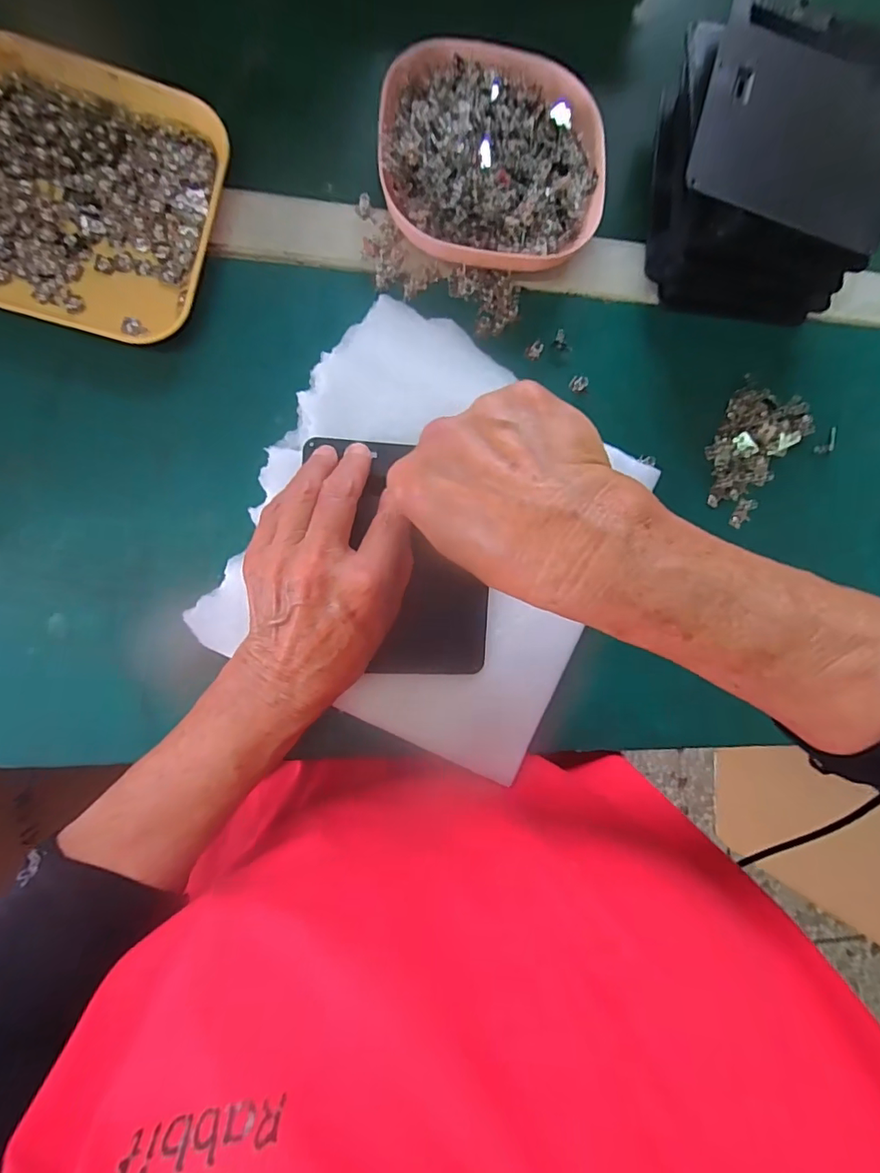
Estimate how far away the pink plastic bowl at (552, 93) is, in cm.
31.6
